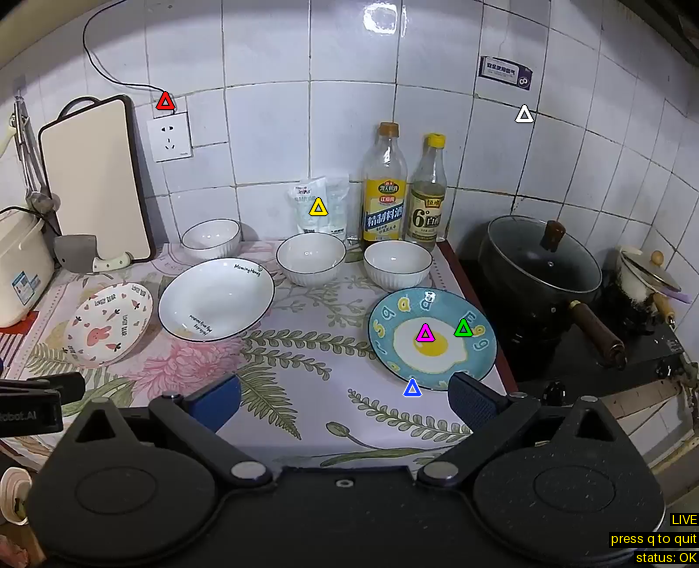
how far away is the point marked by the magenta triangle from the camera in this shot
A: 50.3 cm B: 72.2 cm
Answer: A
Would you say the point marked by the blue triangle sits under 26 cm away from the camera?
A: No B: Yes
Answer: A
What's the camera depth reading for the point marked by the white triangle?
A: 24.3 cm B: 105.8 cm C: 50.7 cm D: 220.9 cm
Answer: C
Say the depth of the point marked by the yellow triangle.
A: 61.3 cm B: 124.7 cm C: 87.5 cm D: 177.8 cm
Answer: A
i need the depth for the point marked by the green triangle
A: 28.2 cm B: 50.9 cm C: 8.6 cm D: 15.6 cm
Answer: B
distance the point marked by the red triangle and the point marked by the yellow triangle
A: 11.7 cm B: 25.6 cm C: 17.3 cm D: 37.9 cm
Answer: D
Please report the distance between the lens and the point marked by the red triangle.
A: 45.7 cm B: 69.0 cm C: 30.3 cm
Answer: A
